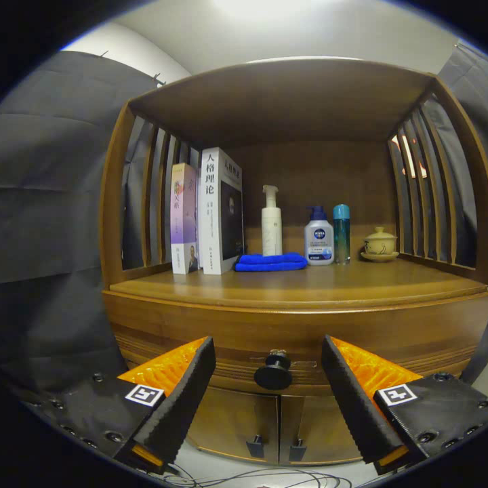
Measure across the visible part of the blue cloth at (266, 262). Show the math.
Physical size ≈ 13.0 cm
Edge pixels: (235, 263), (305, 261)
Size in pixels = √((305 - 235)² + (263 - 261)²) = 70 px
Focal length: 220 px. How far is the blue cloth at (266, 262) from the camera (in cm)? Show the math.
Distance = focal length × physical size / size in pixels = 220 × 13.0 / 70 = 40.9 cm
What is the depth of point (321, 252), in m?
0.443
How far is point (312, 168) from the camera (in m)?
0.534
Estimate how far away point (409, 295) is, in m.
0.211
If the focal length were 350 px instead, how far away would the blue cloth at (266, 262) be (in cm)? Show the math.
Distance = focal length × physical size / size in pixels = 350 × 13.0 / 70 = 65.0 cm
